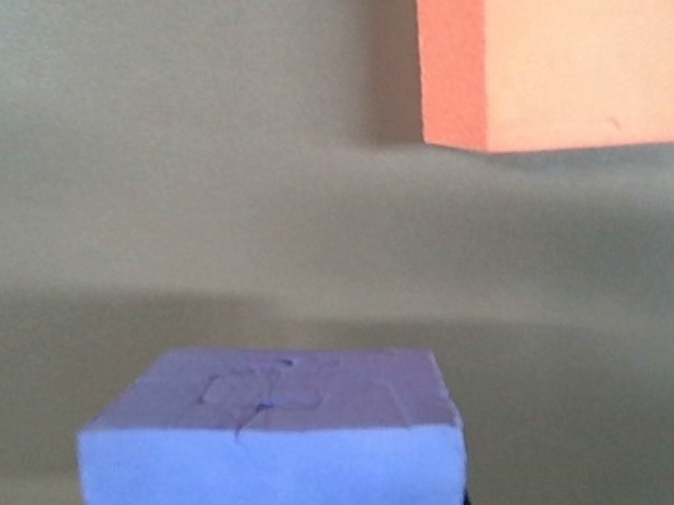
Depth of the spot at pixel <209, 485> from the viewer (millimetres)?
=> 112
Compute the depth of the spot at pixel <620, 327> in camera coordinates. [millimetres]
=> 263
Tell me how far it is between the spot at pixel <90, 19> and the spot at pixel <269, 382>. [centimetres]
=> 13.9
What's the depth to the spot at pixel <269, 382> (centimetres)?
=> 13.8
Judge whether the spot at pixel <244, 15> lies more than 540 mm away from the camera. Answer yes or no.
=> no
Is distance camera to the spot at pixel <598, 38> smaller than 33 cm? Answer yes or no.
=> yes
